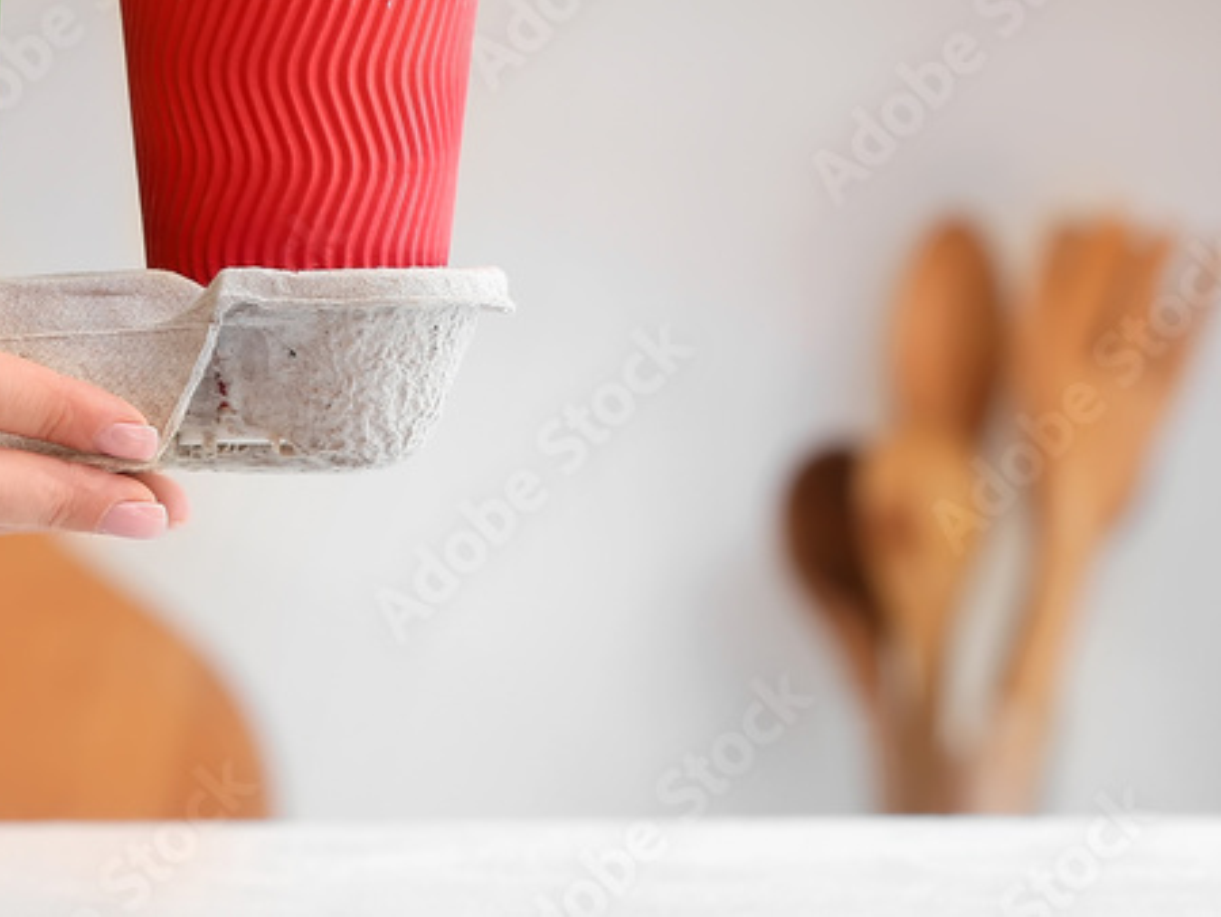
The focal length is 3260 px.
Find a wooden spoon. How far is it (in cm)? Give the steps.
Position in the image: (918, 571)
Edges: (913, 427), (923, 807)
Apparent span = sqrt((923 - 913)**2 + (807 - 427)**2) = 380 px
True span ~ 16.3 cm
Distance from the camera = focal length * true span / apparent span = 3260 * 16.3 / 380 = 139.8 cm
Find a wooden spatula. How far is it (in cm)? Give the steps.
Position in the image: (1092, 459)
Edges: (1005, 807), (1135, 237)
Apparent span = sqrt((1135 - 1005)**2 + (807 - 237)**2) = 585 px
True span ~ 25.0 cm
Distance from the camera = focal length * true span / apparent span = 3260 * 25.0 / 585 = 139.3 cm
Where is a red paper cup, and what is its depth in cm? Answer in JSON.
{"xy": [294, 69], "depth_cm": 78.9}
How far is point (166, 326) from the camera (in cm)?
77.6
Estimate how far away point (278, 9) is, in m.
0.789
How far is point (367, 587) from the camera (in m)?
1.464
